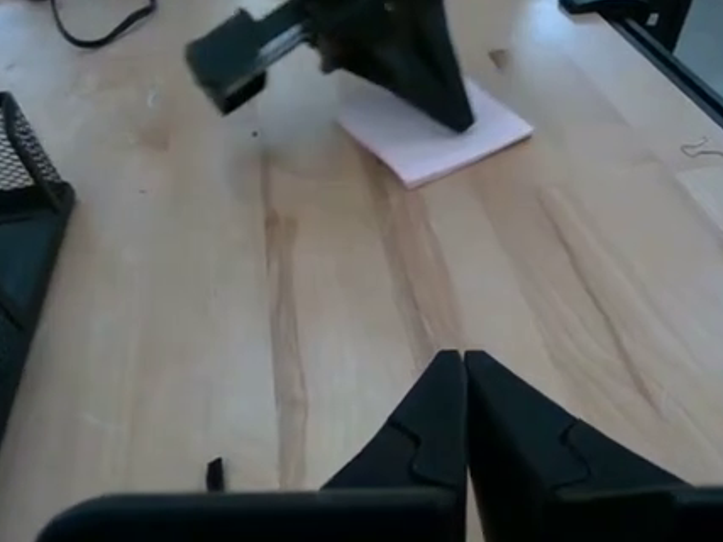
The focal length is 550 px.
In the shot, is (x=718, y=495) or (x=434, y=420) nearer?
(x=718, y=495)

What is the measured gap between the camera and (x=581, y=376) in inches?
7.03

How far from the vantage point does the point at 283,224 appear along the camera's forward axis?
24.3 centimetres

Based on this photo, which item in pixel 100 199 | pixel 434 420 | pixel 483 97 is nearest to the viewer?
pixel 434 420

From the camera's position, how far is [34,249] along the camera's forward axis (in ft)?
0.77

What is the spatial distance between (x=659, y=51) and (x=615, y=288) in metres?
0.21

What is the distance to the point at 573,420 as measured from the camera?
0.07m

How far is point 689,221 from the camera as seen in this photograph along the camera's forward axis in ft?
0.74

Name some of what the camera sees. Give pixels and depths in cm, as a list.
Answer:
- small black clip [214,470]: 16.8 cm

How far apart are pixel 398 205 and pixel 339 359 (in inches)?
3.30

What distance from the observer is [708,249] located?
21.2 centimetres

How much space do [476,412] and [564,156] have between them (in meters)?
0.21

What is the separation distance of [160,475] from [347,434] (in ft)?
0.19

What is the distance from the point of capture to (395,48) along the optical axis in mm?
258

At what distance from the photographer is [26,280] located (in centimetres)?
22.4

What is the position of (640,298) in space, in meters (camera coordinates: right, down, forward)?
(0.106, 0.011, 0.199)

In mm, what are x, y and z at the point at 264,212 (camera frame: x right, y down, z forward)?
(-42, -26, 250)

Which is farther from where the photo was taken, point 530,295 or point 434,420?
point 530,295
